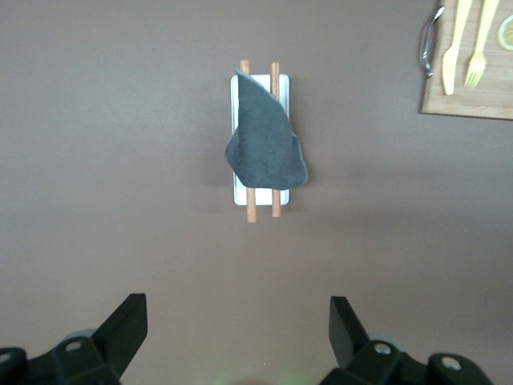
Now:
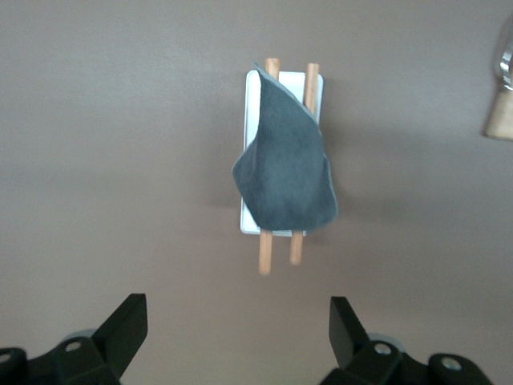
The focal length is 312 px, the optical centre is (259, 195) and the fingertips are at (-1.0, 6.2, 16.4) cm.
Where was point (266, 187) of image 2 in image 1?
[246, 152]
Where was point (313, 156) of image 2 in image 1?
[280, 129]
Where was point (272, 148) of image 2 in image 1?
[249, 124]
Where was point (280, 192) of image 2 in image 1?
[257, 156]
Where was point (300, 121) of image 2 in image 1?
[268, 103]
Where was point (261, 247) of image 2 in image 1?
[247, 201]
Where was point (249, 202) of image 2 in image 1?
[236, 167]
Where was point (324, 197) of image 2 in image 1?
[295, 165]
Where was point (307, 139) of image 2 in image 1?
[275, 117]
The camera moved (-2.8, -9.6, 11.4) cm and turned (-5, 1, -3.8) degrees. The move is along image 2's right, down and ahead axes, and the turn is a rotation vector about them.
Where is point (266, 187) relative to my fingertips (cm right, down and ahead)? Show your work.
In image 1: (246, 152)
Lens distortion: small
Without the rotation = (246, 152) rotated by (5, -1, 3.8) degrees = (244, 123)
Disparity in y = 123 − 187 = -64 px
Pixels from centre = 123 − 195 = -72 px
Depth = (focal length × move down − pixels from centre × move ahead) ÷ disparity = (312 × (-9.6) − (-72) × 11.4) ÷ (-64) = (-2995.2 − (-820.8)) ÷ (-64) = -2174.4 ÷ (-64) = 34.0 cm
Right of the camera = (x − centre x) × depth ÷ focal length = (266 − 259) × 34.0 ÷ 312 = 0.8 cm
Down from the camera = (y − centre y) × depth ÷ focal length = (187 − 195) × 34.0 ÷ 312 = -0.9 cm
From the fingertips = (right, down, depth) − fingertips = (0.8, -0.9, 34.0) − (-1.0, 6.2, 16.4) = (1.8, -7.1, 17.6) cm
Between the fingers? no
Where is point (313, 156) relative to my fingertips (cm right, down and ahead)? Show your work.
In image 1: (280, 129)
Lens distortion: small
Without the rotation = (280, 129) rotated by (5, -1, 3.8) degrees = (280, 101)
Disparity in y = 101 − 156 = -55 px
Pixels from centre = 101 − 195 = -94 px
Depth = (focal length × move down − pixels from centre × move ahead) ÷ disparity = (312 × (-9.6) − (-94) × 11.4) ÷ (-55) = (-2995.2 − (-1071.6)) ÷ (-55) = -1923.6 ÷ (-55) = 35.0 cm
Right of the camera = (x − centre x) × depth ÷ focal length = (313 − 259) × 35.0 ÷ 312 = 6.1 cm
Down from the camera = (y − centre y) × depth ÷ focal length = (156 − 195) × 35.0 ÷ 312 = -4.4 cm
From the fingertips = (right, down, depth) − fingertips = (6.1, -4.4, 35.0) − (-1.0, 6.2, 16.4) = (7.1, -10.6, 18.6) cm
Between the fingers? no
